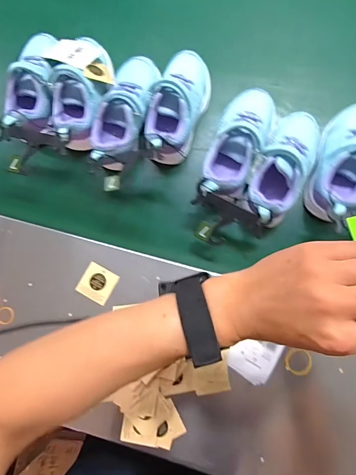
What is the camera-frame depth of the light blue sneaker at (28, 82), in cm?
46.9
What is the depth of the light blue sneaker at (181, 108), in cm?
45.1
